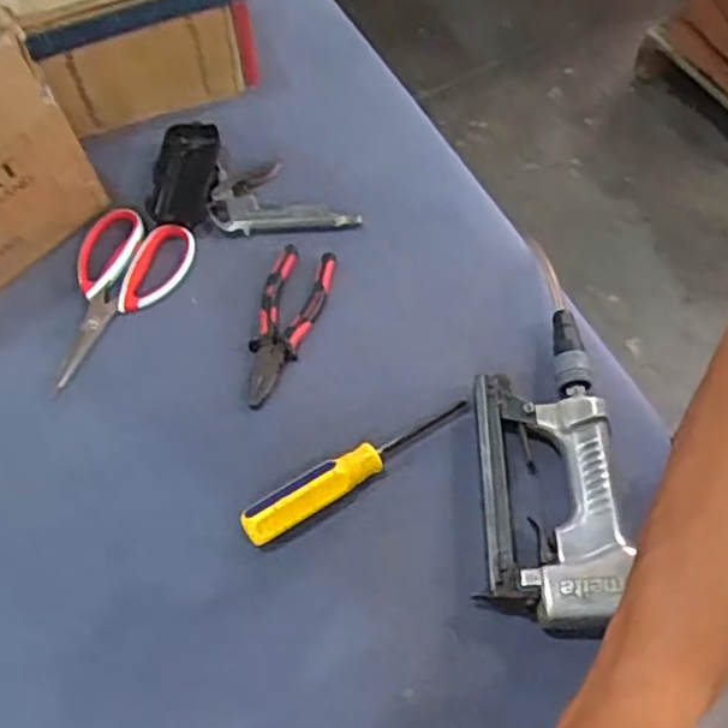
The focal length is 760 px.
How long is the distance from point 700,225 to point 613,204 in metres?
0.175

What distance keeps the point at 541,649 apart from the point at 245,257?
0.416 metres

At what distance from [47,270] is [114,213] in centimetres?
8.1

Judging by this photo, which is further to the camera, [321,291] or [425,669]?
[321,291]

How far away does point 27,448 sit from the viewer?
1.984 ft

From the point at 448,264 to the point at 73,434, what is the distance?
1.160 ft

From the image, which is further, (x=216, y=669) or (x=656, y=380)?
(x=656, y=380)

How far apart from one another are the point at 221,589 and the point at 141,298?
0.268 meters

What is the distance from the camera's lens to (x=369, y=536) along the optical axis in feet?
1.868

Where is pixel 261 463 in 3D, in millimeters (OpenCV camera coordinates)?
(-80, 77, 586)

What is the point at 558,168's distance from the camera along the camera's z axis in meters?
1.669

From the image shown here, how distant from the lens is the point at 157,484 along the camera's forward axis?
582mm

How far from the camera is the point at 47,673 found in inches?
20.81

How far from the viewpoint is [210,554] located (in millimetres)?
559

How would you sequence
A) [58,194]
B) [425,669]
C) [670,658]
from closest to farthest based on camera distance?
1. [670,658]
2. [425,669]
3. [58,194]

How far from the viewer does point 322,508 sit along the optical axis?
0.561 meters

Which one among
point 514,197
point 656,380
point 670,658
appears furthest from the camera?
point 514,197

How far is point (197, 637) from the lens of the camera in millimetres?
537

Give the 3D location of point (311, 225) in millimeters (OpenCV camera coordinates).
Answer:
(-48, -127, 701)

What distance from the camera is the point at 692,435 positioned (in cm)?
34.3

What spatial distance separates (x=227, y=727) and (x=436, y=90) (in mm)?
1560

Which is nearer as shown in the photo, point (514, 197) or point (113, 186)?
point (113, 186)

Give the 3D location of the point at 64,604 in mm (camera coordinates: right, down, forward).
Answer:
(-222, 179, 550)
